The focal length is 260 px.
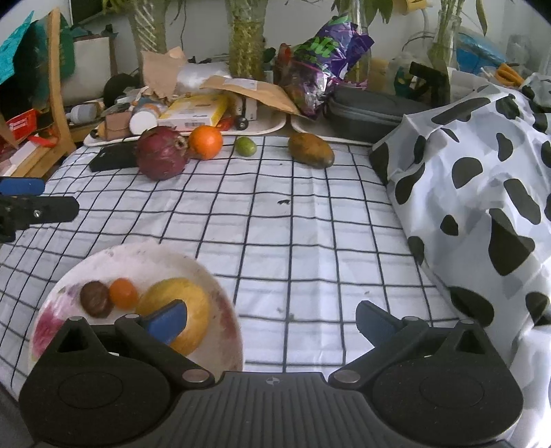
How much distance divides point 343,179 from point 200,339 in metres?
0.269

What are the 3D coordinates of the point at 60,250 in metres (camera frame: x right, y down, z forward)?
(-0.274, 0.014, 0.249)

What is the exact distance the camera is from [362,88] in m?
0.462

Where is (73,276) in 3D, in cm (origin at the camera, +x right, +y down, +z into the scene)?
(-19.3, 3.6, 19.4)

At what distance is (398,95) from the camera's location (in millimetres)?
450

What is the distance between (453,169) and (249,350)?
303 mm

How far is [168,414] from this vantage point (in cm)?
3.9

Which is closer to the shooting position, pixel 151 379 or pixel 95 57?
pixel 151 379

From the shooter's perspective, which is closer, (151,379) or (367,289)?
(151,379)

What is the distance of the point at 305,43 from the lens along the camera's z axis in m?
0.386

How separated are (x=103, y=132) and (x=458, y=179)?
1.967 ft

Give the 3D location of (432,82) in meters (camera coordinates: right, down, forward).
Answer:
(0.326, -0.323, 0.380)

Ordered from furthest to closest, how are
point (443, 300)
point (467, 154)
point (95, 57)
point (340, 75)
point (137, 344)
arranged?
point (95, 57), point (340, 75), point (467, 154), point (443, 300), point (137, 344)

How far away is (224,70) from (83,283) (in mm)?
483

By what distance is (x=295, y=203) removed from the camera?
301mm

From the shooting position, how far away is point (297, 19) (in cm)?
70.5

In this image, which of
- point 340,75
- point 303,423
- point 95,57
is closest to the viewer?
point 303,423

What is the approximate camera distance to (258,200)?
30.6 centimetres

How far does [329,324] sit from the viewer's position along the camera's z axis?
204mm

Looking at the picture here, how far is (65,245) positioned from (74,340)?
0.927 feet

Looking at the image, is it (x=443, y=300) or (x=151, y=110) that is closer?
(x=443, y=300)

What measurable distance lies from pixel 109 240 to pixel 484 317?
0.403 meters

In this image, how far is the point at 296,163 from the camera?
36.1 cm
